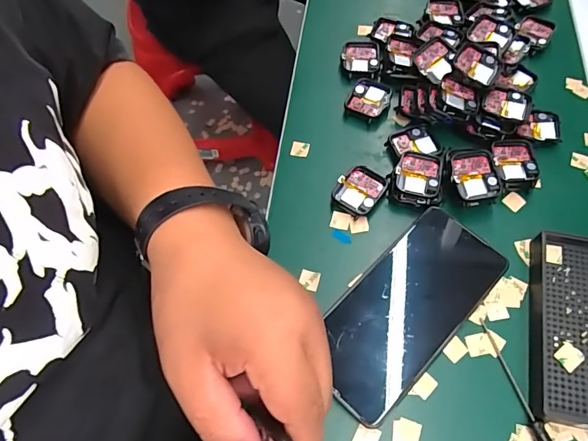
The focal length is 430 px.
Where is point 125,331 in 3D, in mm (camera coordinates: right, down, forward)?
(-106, 72, 291)

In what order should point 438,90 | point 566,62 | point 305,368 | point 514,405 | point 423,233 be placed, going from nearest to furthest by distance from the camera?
point 305,368, point 514,405, point 423,233, point 438,90, point 566,62

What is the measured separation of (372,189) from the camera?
36.2 centimetres

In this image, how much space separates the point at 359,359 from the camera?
0.964 feet

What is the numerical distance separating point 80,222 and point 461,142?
0.998 feet

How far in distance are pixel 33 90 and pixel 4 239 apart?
77mm

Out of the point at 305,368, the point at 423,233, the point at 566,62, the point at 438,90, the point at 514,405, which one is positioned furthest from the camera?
the point at 566,62

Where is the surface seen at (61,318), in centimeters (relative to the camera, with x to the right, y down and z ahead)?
(-11.8, 5.1, 23.7)

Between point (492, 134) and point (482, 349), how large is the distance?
19.0 cm

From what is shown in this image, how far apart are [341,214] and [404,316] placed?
10.1 centimetres

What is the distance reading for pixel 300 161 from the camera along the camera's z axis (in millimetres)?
394

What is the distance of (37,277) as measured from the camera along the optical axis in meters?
0.225

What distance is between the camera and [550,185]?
1.182 feet

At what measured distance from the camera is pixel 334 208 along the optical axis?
36.3cm

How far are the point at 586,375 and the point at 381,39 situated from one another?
1.190 feet

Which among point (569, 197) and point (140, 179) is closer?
point (140, 179)

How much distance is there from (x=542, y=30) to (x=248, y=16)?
20.88 inches

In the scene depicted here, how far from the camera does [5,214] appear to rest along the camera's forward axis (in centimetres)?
21.2

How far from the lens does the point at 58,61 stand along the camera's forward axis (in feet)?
0.933

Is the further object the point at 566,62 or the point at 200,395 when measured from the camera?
the point at 566,62

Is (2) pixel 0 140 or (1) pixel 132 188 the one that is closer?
(2) pixel 0 140

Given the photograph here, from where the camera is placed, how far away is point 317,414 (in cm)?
21.0

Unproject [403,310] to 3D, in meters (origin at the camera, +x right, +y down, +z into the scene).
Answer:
(0.082, 0.067, 0.308)
